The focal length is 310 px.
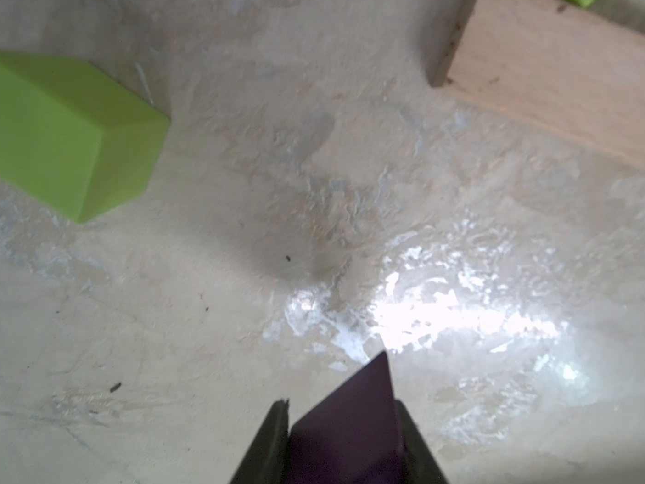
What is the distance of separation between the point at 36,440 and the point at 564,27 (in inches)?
11.40

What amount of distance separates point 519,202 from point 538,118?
1.17 inches

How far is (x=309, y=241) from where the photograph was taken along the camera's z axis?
114mm

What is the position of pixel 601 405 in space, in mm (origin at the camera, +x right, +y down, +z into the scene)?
(121, 66, 128)

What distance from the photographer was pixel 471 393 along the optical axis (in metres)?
0.134

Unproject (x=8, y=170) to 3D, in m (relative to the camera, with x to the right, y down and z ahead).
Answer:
(-0.082, -0.018, 0.085)

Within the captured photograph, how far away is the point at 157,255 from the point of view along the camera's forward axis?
0.125m

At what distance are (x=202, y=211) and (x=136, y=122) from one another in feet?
0.113

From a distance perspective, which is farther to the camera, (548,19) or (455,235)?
(455,235)

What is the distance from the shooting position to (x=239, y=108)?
0.326 ft

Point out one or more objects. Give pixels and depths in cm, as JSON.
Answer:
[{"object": "dark purple brick", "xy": [351, 439], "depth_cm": 7.2}]

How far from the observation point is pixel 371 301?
121 millimetres

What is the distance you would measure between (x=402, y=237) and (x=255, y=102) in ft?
0.212

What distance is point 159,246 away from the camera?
4.85 inches

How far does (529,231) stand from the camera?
10.3 cm

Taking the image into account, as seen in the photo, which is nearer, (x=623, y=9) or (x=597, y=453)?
(x=623, y=9)

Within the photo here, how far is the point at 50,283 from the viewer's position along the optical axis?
5.41 inches

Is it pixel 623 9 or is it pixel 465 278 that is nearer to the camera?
pixel 623 9
